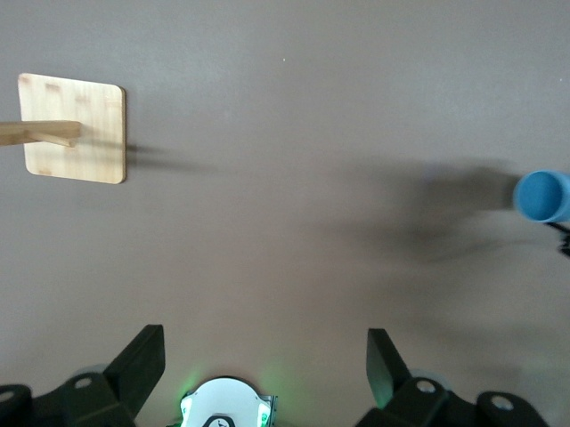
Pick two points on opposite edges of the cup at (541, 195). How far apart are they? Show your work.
Physical size ≈ 8.5 cm
Opposite edges: (541, 170), (541, 222)
Apparent size = 222 − 170 = 52 px
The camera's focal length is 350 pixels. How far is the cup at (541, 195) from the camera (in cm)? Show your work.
Depth = focal length × physical size / apparent size = 350 × 8.5 / 52 = 57.2 cm
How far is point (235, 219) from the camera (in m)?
0.613
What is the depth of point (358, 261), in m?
0.643
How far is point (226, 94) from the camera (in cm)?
55.3
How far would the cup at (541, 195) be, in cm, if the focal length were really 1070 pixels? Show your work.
Depth = focal length × physical size / apparent size = 1070 × 8.5 / 52 = 174.9 cm
